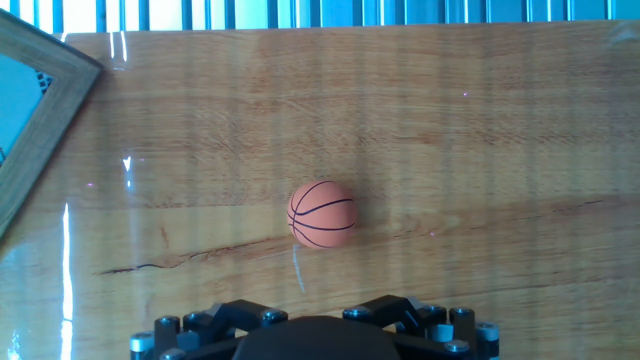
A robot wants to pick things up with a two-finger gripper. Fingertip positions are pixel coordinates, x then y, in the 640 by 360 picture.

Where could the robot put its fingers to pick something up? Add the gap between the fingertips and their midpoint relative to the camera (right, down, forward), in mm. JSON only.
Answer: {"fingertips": [[277, 221], [366, 203]], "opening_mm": 81, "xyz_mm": [-1, 32, 396]}

